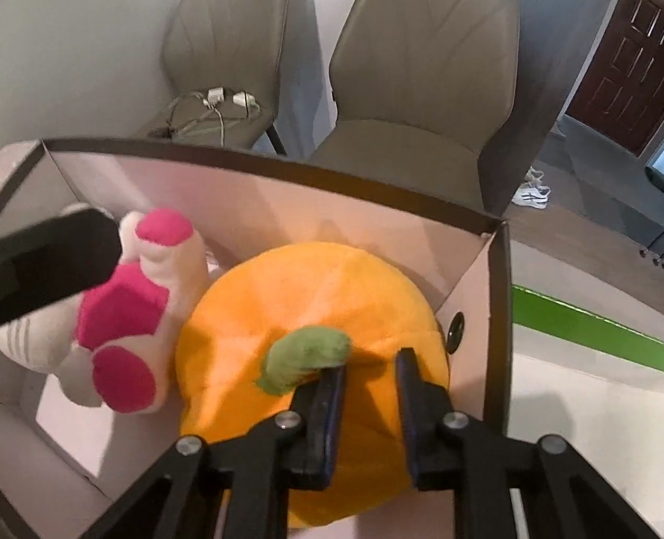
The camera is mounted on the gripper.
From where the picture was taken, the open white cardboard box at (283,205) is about 15.8 centimetres away.
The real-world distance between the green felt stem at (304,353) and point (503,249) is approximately 9.0 centimetres.
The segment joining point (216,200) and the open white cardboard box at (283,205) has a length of 4.2 centimetres.
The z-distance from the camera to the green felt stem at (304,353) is 10.2 centimetres.
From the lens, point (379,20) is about 61.3 centimetres away.
